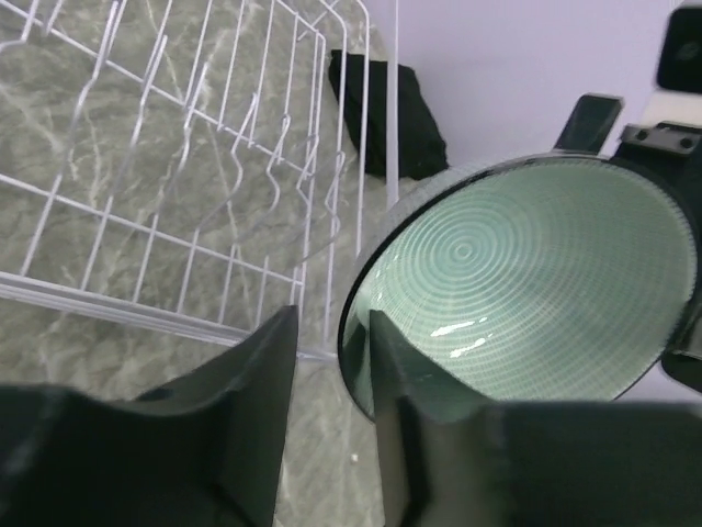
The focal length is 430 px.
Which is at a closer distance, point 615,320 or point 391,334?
point 391,334

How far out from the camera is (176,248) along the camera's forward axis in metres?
0.32

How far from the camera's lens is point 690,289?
0.13 meters

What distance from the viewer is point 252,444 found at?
0.260ft

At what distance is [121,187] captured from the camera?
0.30 meters

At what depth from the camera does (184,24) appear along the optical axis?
37.7cm

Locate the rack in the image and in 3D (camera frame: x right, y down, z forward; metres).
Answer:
[165,165], at (-0.143, -0.078, 0.331)

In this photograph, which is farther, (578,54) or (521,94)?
(521,94)

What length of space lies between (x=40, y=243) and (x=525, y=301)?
273 millimetres

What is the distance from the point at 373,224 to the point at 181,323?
0.875ft

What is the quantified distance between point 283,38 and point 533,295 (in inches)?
16.85

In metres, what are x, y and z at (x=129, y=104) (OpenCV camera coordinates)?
(-0.166, -0.122, 0.321)

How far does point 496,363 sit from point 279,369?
10.0 cm

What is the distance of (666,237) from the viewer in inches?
5.16

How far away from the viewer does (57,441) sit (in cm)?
3.3

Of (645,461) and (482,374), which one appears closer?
(645,461)

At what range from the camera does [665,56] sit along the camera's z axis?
221mm

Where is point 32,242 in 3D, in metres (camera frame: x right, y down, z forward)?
(-0.190, -0.014, 0.254)
